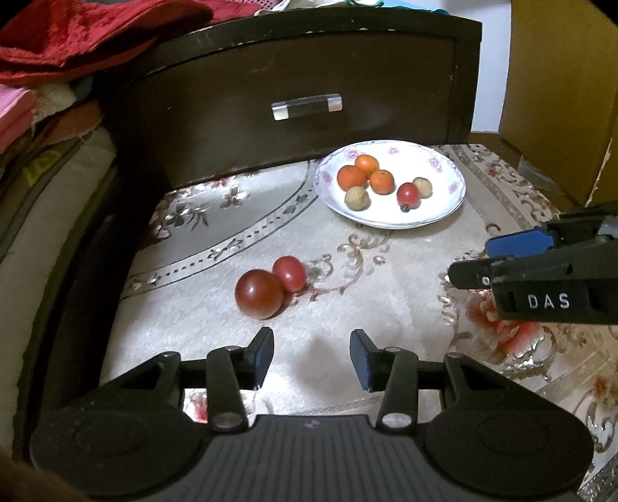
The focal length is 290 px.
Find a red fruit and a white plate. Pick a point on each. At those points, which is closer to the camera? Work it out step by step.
Red fruit: at (288, 269), depth ≈ 25.1 cm
White plate: at (408, 161), depth ≈ 35.6 cm
Comparison: 25.1 < 35.6
Answer: red fruit
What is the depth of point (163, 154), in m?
0.35
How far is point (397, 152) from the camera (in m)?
0.36
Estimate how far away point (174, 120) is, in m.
0.32
